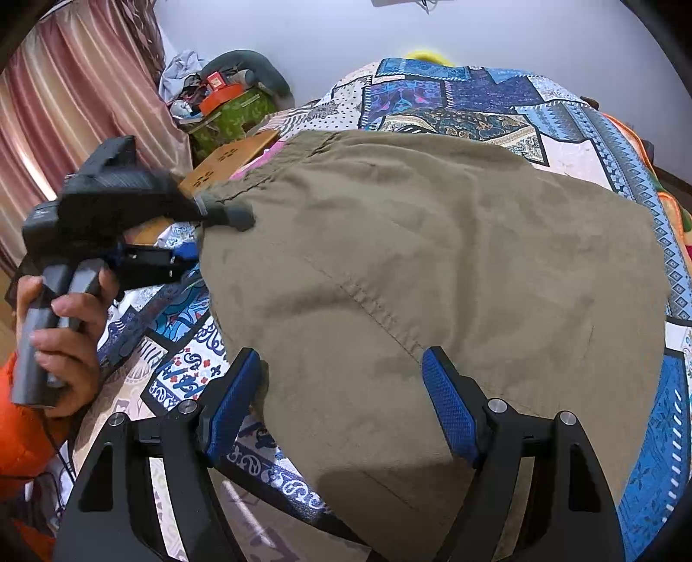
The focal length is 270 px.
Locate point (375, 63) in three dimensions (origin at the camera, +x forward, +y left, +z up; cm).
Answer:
(58.7, -11.2, 66.6)

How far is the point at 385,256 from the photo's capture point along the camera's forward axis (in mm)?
141

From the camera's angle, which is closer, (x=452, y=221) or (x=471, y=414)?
(x=471, y=414)

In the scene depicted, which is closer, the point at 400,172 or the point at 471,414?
the point at 471,414

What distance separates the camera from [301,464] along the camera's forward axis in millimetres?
87

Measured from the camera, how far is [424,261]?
0.449 feet

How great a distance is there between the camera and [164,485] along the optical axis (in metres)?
0.078

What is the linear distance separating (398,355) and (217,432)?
0.078m

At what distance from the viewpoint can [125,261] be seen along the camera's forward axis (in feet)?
0.545

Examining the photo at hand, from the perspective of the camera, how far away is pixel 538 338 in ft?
0.323

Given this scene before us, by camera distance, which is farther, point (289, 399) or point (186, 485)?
point (289, 399)

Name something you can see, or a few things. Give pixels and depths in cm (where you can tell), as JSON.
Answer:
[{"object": "blue patchwork-print bedspread", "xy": [639, 475]}, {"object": "olive-khaki cotton pants", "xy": [432, 281], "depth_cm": 12.9}]

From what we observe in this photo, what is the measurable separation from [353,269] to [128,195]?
13.9 cm

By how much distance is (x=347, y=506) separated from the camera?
0.074m

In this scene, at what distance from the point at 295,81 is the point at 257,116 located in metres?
0.345

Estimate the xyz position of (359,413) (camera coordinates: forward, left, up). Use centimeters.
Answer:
(9.5, -0.8, -4.9)

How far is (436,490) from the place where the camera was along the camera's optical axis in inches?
2.68

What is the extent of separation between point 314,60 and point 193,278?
1.652m
